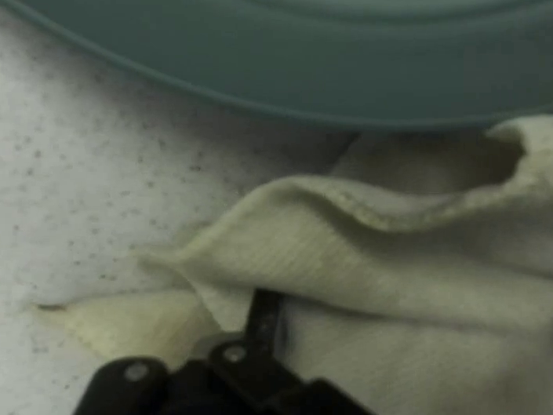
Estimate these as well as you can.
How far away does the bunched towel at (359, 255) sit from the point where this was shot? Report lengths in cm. 13.4 cm
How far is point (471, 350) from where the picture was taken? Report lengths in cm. 14.5 cm
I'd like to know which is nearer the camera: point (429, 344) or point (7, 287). Point (429, 344)
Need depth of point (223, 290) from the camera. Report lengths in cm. 15.0 cm
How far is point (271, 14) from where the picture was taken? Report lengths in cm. 11.8 cm
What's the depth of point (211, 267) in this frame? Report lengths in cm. 14.2 cm
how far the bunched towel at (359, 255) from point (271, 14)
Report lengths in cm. 5.7 cm
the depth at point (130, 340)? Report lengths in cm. 16.6 cm
